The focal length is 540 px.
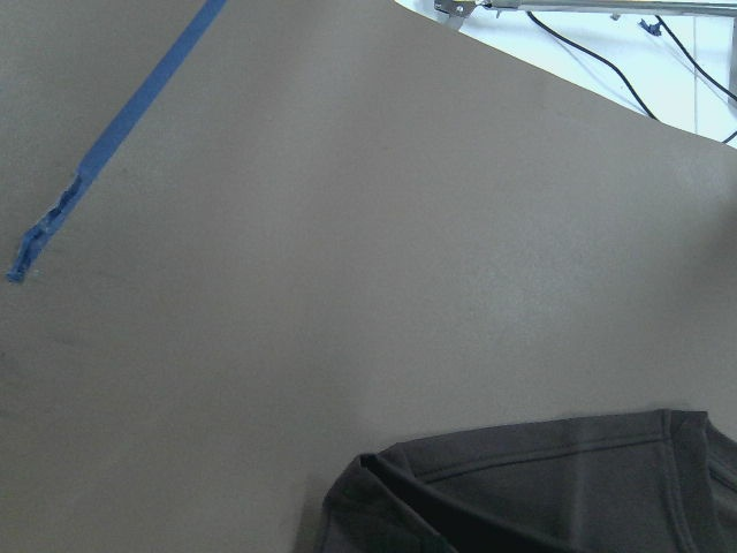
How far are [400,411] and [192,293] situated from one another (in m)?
0.103

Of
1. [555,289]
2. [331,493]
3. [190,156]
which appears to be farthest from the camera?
[555,289]

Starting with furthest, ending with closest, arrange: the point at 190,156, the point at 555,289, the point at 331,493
the point at 555,289
the point at 190,156
the point at 331,493

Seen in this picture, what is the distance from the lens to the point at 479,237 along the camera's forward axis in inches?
11.15

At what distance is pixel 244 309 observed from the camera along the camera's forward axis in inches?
9.23

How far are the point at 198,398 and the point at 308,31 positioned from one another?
222mm

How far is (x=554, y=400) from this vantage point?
253 millimetres

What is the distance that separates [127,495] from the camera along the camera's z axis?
19.3cm

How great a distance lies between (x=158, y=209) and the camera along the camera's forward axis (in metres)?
0.245

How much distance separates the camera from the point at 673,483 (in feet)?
0.813

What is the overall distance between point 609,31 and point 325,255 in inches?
20.00

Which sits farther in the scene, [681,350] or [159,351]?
[681,350]

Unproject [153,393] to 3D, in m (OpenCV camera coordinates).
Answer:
(-0.085, 0.045, 0.210)

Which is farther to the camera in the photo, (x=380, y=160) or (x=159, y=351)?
(x=380, y=160)

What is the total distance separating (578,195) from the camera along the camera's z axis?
1.031 ft

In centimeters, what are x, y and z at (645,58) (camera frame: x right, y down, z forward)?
(30.1, -24.1, 58.1)

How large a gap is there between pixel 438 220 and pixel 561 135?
0.375ft

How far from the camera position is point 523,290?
0.904 feet

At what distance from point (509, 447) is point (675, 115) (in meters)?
0.470

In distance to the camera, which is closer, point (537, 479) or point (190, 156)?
point (537, 479)

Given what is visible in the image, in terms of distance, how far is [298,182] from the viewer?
270mm

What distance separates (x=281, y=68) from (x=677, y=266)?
0.253 metres

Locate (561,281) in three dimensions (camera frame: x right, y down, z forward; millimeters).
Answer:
(102, 1, 284)
